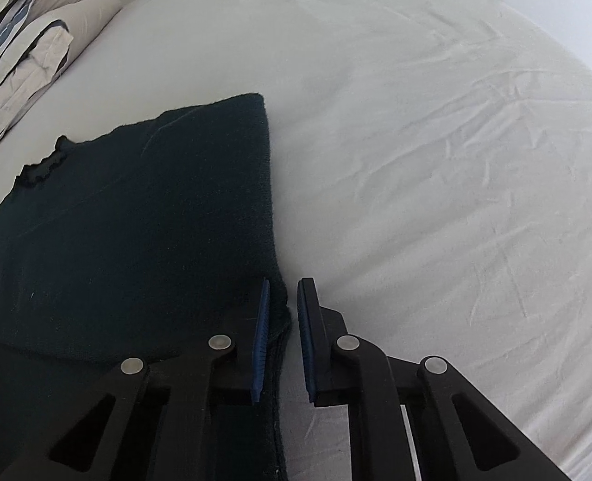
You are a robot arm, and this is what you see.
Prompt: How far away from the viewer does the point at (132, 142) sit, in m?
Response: ~0.214 metres

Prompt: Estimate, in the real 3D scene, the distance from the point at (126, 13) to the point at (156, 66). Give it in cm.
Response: ~67.8 centimetres

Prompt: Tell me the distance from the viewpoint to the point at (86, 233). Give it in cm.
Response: ~18.4 centimetres

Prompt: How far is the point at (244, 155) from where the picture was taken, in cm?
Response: ~17.8 centimetres

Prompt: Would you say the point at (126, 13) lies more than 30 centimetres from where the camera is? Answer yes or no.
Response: Yes

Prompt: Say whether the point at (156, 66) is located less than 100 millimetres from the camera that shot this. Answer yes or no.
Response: No

